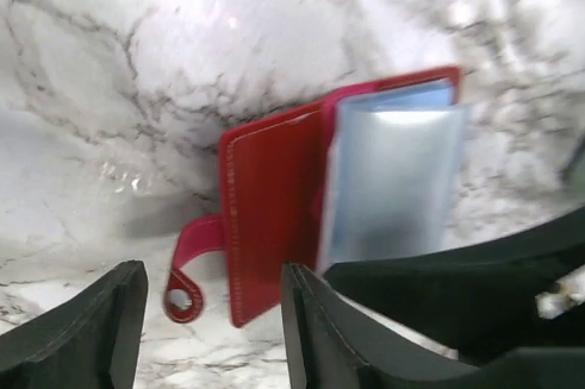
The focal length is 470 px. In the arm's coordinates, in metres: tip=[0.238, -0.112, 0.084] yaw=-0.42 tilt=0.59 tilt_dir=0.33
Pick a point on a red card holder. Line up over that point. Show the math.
Red card holder: pixel (275, 206)
Where the gripper would land: (145, 186)
Error right in the picture ≈ 0.056 m
Error up in the picture ≈ -0.013 m
Picture right, in the arm's axes = (cos(yaw), sin(yaw)) = (cos(-0.42), sin(-0.42)) = (0.913, -0.408)
Picture up, in the arm's axes = (-sin(yaw), cos(yaw)) = (0.408, 0.913)
Move = error right × picture right + error up × picture up = 0.056 × (0.913, -0.408) + (-0.013) × (0.408, 0.913) = (0.046, -0.035) m
Goal = tip + move = (0.238, -0.112) + (0.046, -0.035) = (0.284, -0.147) m
Distance to move = √(0.046² + (-0.035)²) = 0.058 m
Already lined up (within 0.02 m)? 0.058 ≥ 0.02, so no
